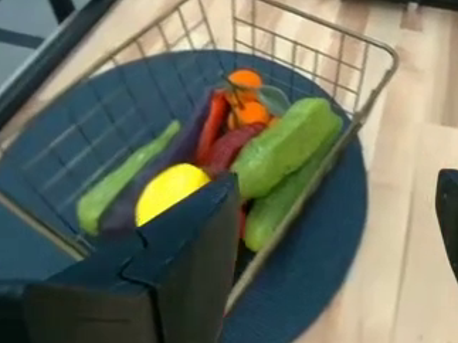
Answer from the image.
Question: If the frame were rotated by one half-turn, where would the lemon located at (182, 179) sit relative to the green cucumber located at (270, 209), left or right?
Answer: Right.

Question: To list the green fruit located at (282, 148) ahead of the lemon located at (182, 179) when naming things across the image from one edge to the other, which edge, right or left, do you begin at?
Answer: Right.

